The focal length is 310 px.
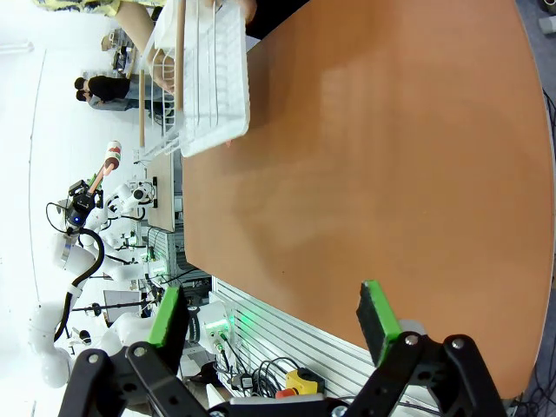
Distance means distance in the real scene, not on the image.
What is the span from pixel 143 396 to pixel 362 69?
0.482m

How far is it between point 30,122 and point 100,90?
103.2 cm

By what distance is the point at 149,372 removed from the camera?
0.097 m

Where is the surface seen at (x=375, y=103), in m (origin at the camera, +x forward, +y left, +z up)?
(0.419, -0.139, 0.159)

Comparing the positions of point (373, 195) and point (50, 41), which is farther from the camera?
point (50, 41)

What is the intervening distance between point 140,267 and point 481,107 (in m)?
2.777

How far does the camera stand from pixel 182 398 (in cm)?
8.7

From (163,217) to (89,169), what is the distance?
5.669 feet

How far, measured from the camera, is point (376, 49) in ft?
1.342

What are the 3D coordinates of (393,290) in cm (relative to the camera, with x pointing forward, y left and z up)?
(39.5, -15.4, -10.2)

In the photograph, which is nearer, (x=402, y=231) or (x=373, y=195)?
(x=402, y=231)

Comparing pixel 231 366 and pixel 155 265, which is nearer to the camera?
pixel 231 366

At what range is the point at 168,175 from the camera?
1.975m

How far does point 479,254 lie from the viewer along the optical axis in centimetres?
28.8

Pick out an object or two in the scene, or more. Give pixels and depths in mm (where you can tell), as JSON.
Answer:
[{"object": "table", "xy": [373, 156], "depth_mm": 427}, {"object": "rack", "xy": [213, 78]}]

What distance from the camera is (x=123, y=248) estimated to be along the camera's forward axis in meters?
2.727

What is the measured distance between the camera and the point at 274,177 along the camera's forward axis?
2.225ft

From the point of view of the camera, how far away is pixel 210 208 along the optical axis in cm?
106.7
